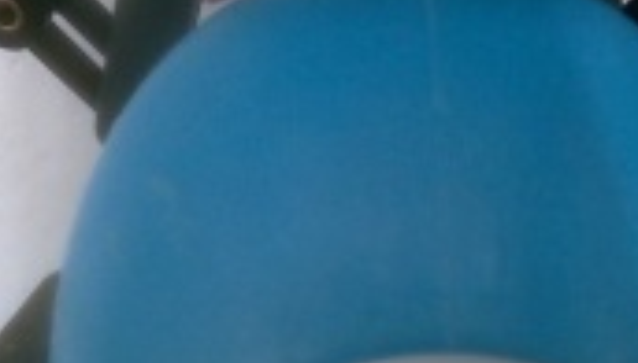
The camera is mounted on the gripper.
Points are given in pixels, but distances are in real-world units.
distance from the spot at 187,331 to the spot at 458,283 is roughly 0.027 meters
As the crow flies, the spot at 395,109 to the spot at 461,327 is 0.023 meters.
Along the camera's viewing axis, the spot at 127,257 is 0.084 meters out.
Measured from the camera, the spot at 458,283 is 0.077 meters away.
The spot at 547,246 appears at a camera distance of 0.078 meters.
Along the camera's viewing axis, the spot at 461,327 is 0.076 meters out.
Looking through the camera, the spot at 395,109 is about 0.082 meters away.
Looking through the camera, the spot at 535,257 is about 0.078 meters away.
